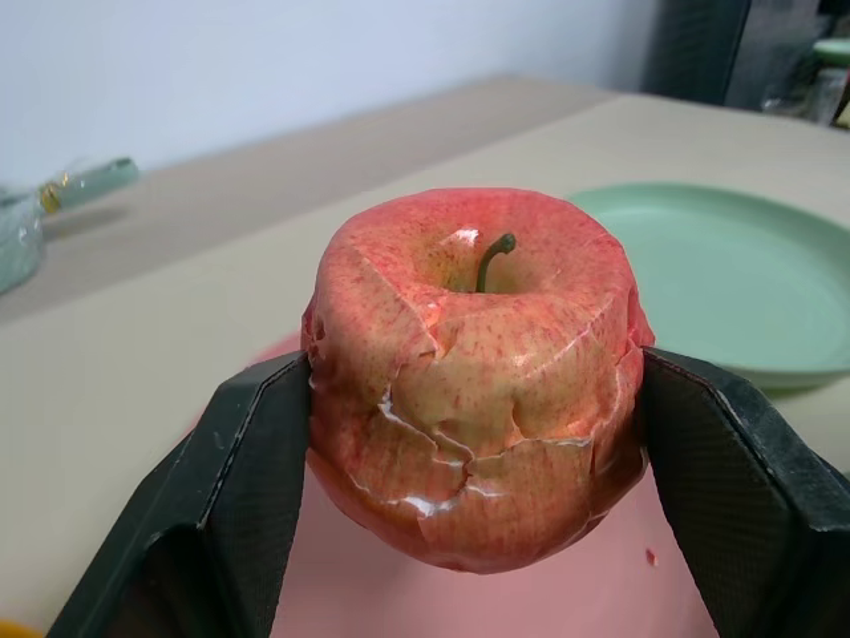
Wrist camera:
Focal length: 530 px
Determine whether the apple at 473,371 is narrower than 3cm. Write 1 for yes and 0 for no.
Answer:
0
